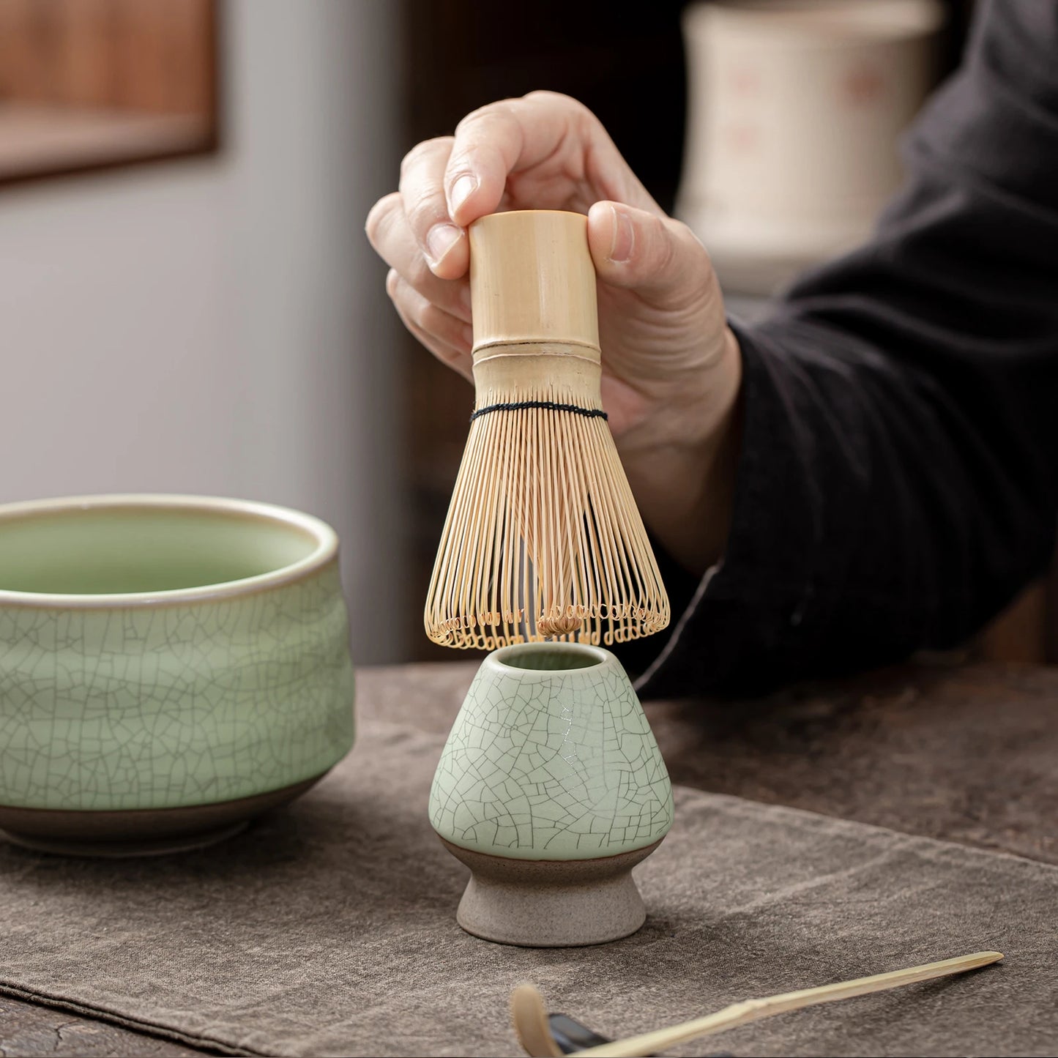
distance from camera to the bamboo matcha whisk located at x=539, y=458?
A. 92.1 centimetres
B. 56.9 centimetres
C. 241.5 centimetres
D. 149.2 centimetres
B
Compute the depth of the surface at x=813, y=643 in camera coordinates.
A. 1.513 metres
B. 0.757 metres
B
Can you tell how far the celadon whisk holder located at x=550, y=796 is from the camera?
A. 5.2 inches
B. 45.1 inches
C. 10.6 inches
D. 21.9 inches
D
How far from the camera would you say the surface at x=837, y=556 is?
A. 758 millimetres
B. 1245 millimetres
A
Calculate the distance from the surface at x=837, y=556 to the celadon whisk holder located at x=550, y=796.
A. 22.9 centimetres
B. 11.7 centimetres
A
